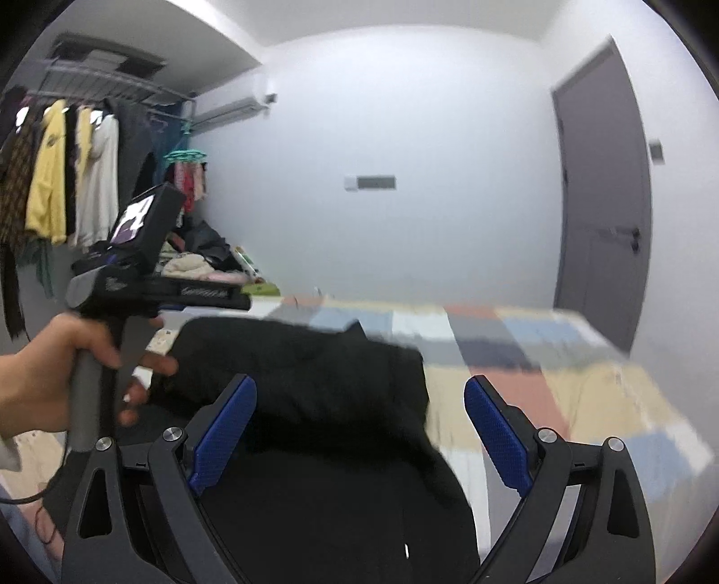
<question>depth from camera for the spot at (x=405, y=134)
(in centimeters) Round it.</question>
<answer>I'd say 160 centimeters.</answer>
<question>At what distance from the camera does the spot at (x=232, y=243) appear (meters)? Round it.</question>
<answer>I'd estimate 2.06 meters.</answer>
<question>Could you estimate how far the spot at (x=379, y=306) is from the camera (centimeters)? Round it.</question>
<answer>The camera is 98 centimeters from the spot at (x=379, y=306).</answer>
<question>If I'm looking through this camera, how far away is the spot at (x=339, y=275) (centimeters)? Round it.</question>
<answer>The spot at (x=339, y=275) sits about 196 centimeters away.</answer>
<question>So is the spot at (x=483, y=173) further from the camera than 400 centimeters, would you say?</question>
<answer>no</answer>
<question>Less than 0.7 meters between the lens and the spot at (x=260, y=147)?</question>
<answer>no</answer>
